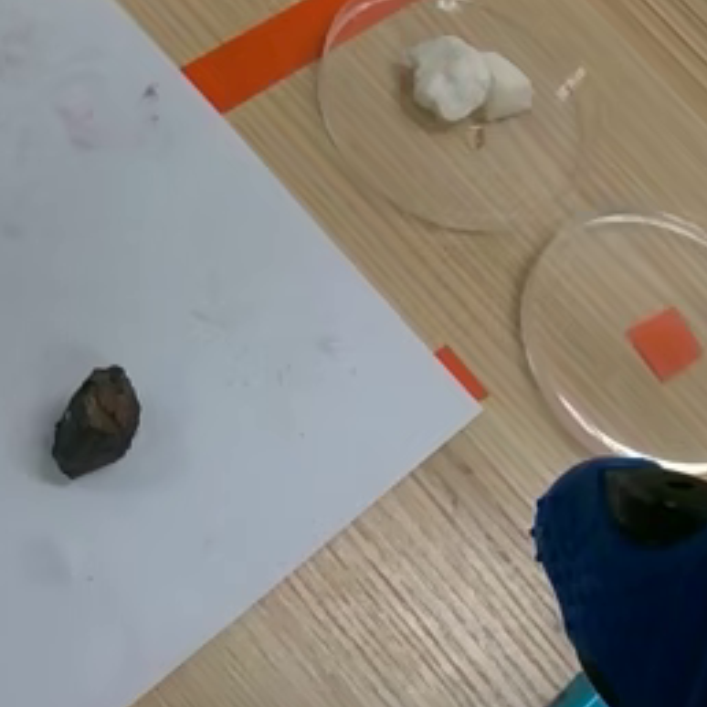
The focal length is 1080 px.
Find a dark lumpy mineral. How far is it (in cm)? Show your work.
Location: (94, 434)
Endpoints: (73, 477), (125, 374)
Span in pixels = sqrt((125 - 73)^2 + (477 - 374)^2) = 115 px
True span: about 2.8 cm
Distance = focal length * true span / span in pixels = 1080 * 2.8 / 115 = 26.3 cm
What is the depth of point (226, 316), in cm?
29.4
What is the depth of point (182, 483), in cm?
27.5
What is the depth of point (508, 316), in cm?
31.3
